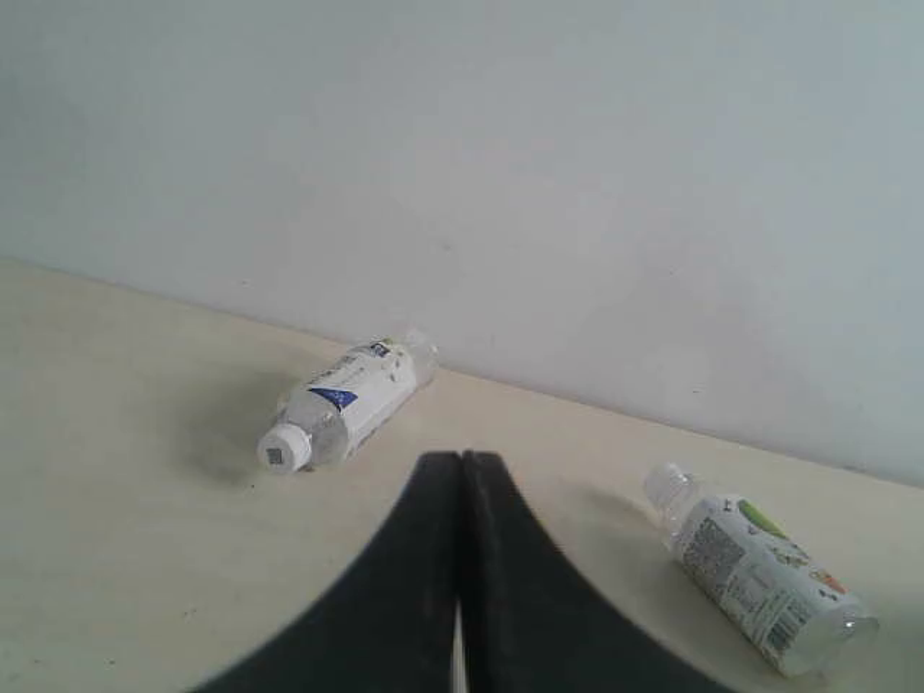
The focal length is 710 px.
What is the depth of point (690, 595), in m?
0.52
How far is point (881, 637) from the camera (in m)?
0.56
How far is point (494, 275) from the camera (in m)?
0.69
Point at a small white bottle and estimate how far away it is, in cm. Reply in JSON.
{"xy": [800, 617], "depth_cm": 45.7}
